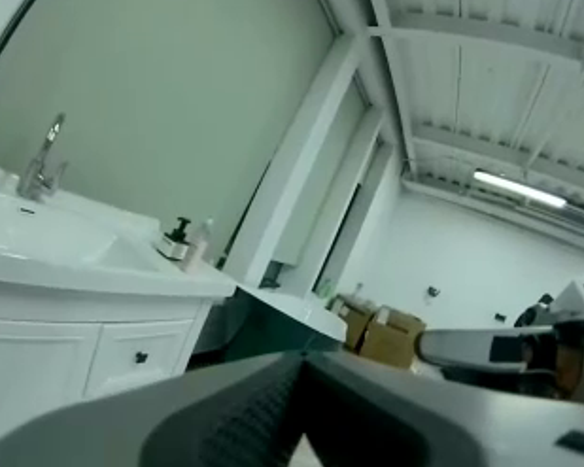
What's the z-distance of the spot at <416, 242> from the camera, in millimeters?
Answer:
4221
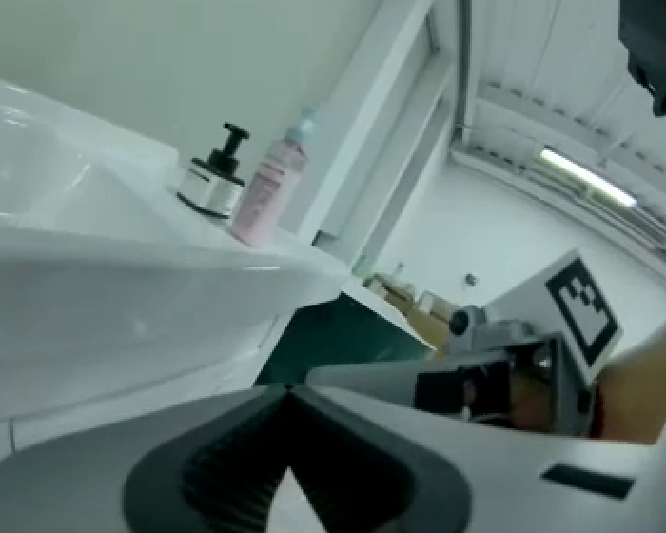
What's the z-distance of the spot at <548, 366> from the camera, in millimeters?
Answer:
133
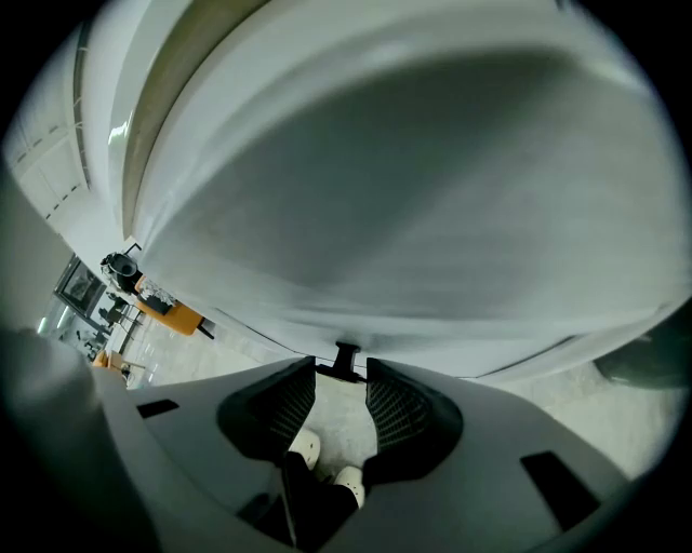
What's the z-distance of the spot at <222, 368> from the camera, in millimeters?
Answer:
792
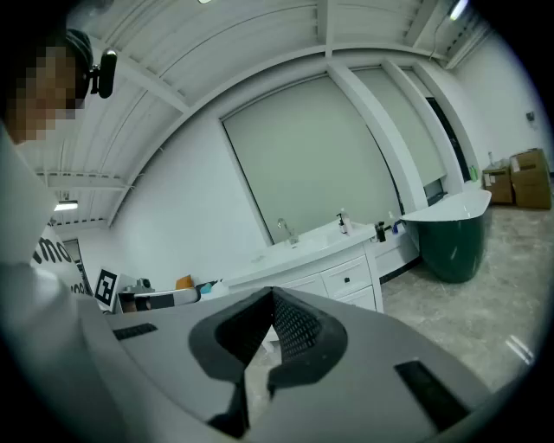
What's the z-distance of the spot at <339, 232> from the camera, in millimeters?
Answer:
894
